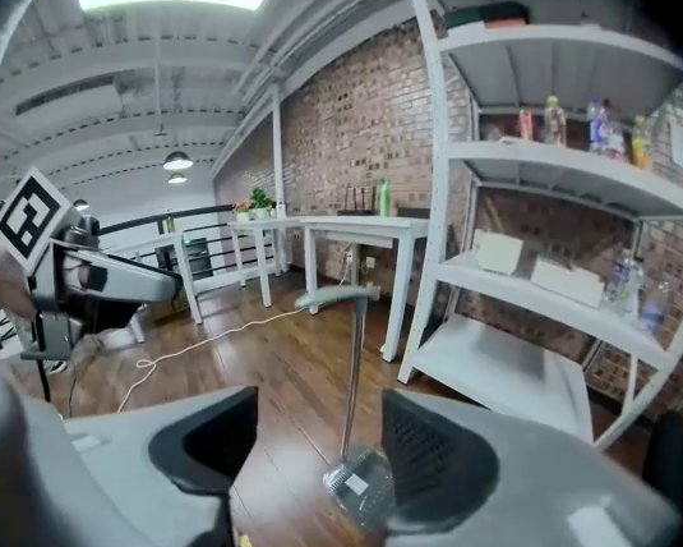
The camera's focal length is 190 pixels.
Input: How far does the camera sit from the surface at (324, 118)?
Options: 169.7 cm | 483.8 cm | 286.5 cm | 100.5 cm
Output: 169.7 cm
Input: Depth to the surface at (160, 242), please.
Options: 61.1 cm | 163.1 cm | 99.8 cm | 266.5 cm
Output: 99.8 cm
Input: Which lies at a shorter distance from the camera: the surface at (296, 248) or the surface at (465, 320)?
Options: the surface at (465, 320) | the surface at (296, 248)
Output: the surface at (465, 320)
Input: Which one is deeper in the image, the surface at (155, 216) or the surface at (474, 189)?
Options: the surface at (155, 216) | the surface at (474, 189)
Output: the surface at (155, 216)
